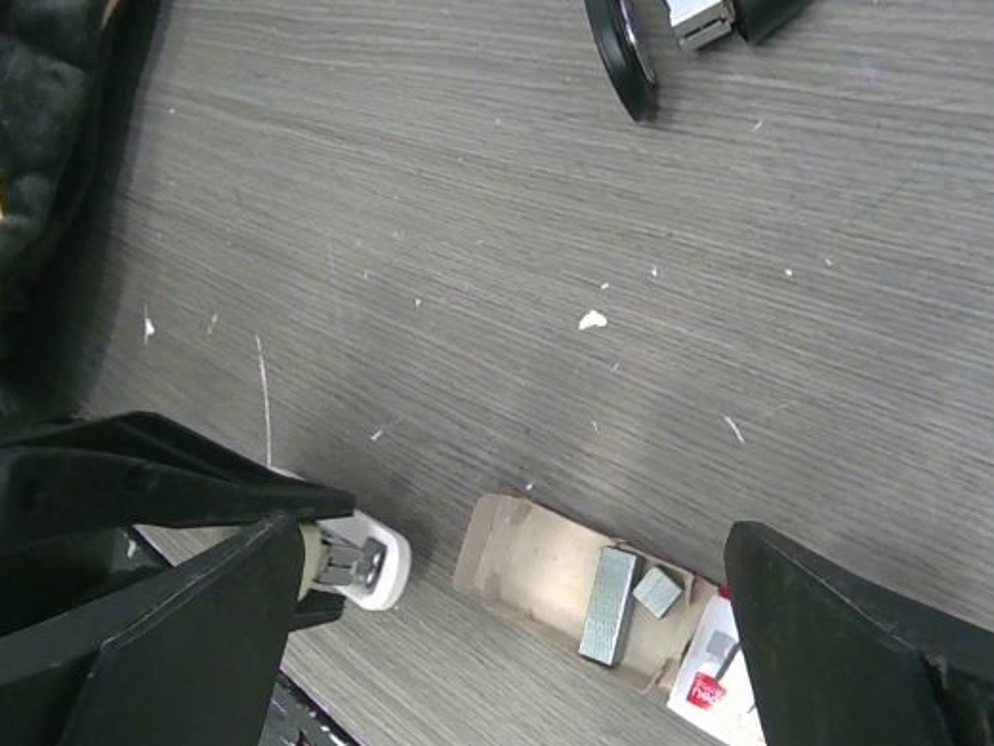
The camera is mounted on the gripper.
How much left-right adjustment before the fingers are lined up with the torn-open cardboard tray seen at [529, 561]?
right by 0.5 centimetres
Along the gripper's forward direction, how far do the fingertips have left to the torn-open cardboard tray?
5.8 centimetres
